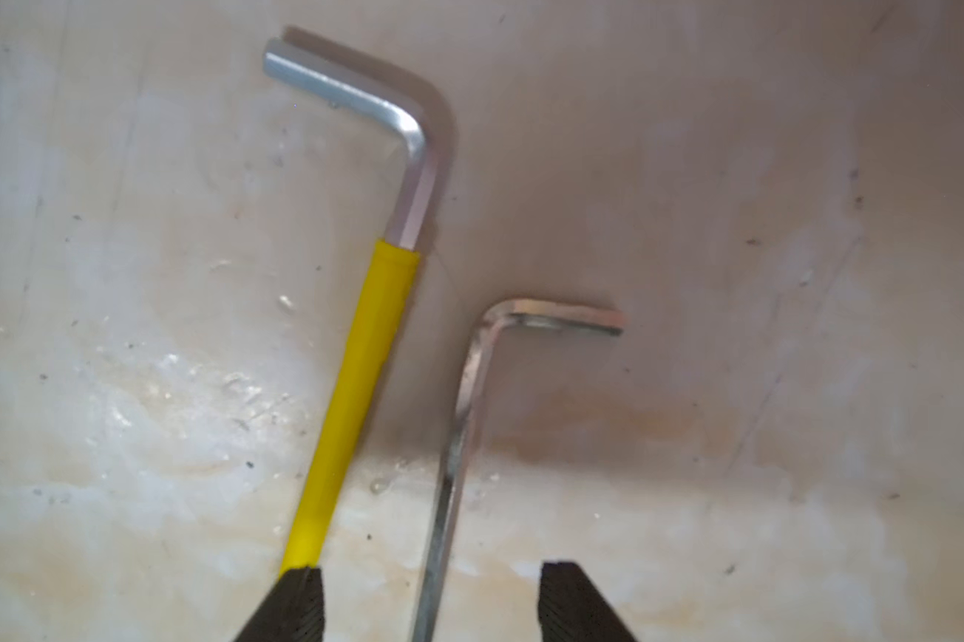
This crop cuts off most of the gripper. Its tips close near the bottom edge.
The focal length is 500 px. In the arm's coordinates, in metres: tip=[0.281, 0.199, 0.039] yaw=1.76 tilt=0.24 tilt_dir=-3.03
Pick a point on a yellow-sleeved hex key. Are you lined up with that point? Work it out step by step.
Yellow-sleeved hex key: pixel (354, 91)
Going straight down, the gripper lands at: (422, 517)
Gap right in the picture ≈ -0.013 m
Gap up in the picture ≈ 0.090 m
Picture right, in the arm's axes = (cos(yaw), sin(yaw)) = (cos(1.76), sin(1.76)) = (-0.188, 0.982)
Picture up, in the arm's axes = (-sin(yaw), cos(yaw)) = (-0.982, -0.188)
Move = gap right × picture right + gap up × picture up = -0.013 × (-0.188, 0.982) + 0.090 × (-0.982, -0.188) = (-0.086, -0.030) m
Target = tip + move = (0.281, 0.199) + (-0.086, -0.030) = (0.195, 0.169) m
Distance to move = √((-0.086)² + (-0.030)²) = 0.091 m
Lined up (within 0.02 m)? 0.091 ≥ 0.02, so no
